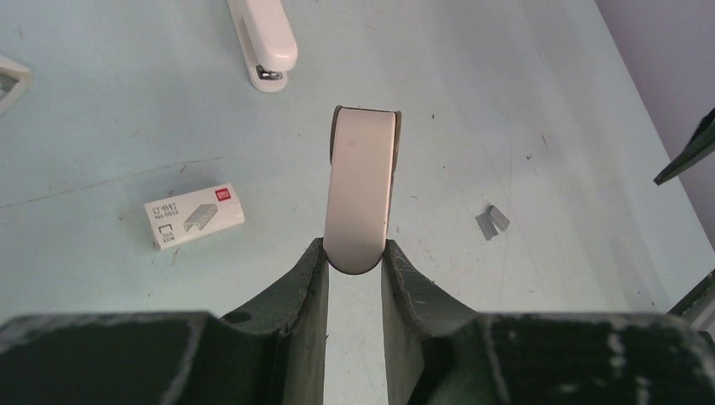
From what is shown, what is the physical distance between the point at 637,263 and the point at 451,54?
1.216 ft

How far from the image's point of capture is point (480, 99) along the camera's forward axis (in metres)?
0.420

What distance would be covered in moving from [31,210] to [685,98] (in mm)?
862

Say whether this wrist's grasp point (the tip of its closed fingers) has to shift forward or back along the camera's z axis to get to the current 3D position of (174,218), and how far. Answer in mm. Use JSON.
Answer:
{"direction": "forward", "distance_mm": 72}

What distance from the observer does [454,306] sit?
8.0cm

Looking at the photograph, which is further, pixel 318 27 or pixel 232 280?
pixel 318 27

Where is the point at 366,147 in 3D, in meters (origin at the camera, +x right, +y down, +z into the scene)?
(0.002, -0.020, 0.131)

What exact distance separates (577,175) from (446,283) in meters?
0.273

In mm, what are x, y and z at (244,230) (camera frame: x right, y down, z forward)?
(-82, 19, 258)

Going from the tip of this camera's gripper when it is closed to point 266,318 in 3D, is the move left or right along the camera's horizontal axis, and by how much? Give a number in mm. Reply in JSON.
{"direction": "left", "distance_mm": 17}

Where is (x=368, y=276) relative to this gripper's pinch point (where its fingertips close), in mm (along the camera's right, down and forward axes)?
(8, 41, 143)

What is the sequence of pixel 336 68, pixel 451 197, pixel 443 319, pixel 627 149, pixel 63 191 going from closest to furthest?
pixel 443 319
pixel 63 191
pixel 336 68
pixel 451 197
pixel 627 149

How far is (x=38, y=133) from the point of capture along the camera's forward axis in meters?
0.218

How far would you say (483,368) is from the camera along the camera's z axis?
0.038 meters

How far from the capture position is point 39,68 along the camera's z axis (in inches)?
8.95

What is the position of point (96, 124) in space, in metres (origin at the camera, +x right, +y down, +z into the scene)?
(-0.171, -0.052, 0.233)

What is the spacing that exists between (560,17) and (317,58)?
458 millimetres

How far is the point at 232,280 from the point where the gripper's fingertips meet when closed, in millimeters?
133

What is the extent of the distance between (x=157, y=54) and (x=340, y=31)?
0.167 meters

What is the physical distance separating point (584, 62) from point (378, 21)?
1.266 ft

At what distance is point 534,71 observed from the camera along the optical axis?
0.491m

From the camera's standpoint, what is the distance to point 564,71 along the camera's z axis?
529mm

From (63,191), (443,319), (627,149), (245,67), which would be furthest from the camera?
(627,149)

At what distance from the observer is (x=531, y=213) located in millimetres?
407

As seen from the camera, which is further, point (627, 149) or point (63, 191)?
point (627, 149)

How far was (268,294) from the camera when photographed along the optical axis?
90 mm
